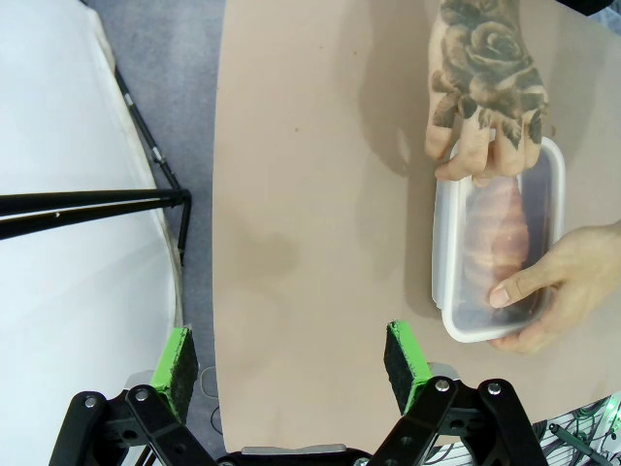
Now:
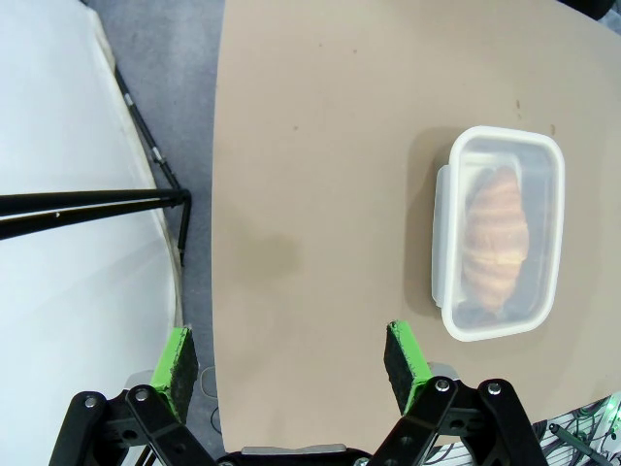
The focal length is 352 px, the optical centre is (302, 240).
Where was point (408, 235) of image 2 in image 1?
[408, 236]
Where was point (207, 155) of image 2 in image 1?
[207, 156]
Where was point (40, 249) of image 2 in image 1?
[40, 250]
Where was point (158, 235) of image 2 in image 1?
[158, 235]
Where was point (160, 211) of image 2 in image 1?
[160, 211]
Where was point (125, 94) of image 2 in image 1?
[125, 94]
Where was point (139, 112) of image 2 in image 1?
[139, 112]
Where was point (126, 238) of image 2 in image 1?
[126, 238]
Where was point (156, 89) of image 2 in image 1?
[156, 89]
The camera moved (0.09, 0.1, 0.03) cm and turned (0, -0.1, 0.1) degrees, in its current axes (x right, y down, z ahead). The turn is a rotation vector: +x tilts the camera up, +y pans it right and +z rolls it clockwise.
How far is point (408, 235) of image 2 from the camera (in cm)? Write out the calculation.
In image 1: (408, 236)
Lens distortion: small
With the camera's turn undone = (408, 236) rotated by (0, 0.1, -0.1) degrees = (409, 236)
Parallax in x = 409 - 408 = 1 px, too small to triangulate
Depth by eye ≈ 33.6 cm
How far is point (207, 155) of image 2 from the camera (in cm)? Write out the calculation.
In image 1: (207, 156)
Lens distortion: small
With the camera's turn undone = (207, 156) rotated by (0, 0.1, -0.1) degrees = (208, 156)
Parallax in x = 208 - 207 = 1 px, too small to triangulate
Depth by eye ≈ 111.5 cm
